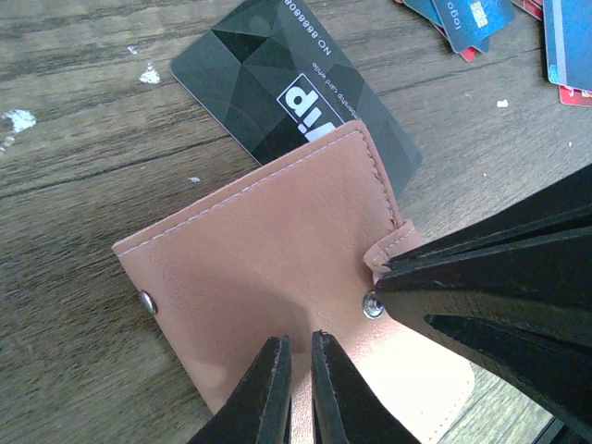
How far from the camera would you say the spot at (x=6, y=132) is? 8.4 cm
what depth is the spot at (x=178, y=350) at 8.8 cm
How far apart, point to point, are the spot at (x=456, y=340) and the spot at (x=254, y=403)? 5.3 cm
